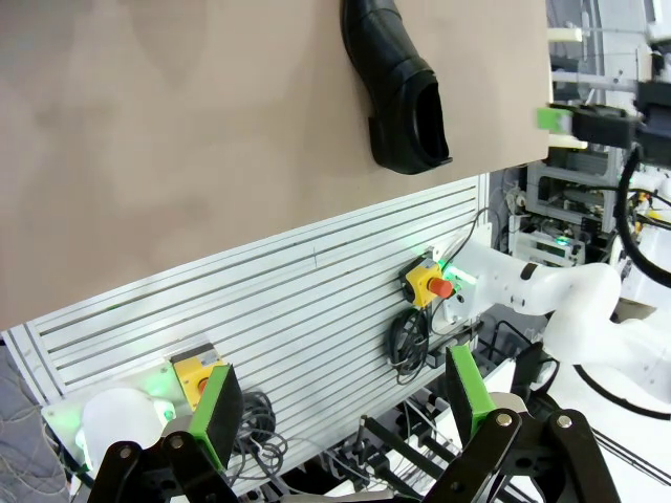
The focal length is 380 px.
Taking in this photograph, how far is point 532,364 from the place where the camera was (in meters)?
2.409

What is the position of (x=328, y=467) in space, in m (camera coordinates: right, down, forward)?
(-0.025, 0.514, 0.839)

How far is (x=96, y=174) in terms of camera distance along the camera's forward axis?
30.8 cm

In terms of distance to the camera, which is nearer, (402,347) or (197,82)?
(197,82)

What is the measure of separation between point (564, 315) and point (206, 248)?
2.113ft

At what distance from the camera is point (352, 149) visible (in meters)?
0.477

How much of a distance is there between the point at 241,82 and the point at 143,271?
22.6 cm

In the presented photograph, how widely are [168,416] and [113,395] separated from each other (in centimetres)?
9.7

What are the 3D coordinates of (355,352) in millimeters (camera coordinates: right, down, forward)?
(37, 204, 808)

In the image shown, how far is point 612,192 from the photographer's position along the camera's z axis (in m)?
1.882

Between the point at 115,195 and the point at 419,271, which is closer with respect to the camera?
the point at 115,195

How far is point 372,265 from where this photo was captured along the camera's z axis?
0.759 meters

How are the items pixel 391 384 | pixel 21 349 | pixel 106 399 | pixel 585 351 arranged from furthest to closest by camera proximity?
pixel 391 384
pixel 585 351
pixel 106 399
pixel 21 349

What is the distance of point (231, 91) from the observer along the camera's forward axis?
363mm

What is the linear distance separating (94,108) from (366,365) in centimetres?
73.5

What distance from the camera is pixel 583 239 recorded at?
2.342 m

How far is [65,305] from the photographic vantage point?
320mm

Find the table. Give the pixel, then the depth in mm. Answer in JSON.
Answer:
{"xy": [283, 115], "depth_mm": 408}
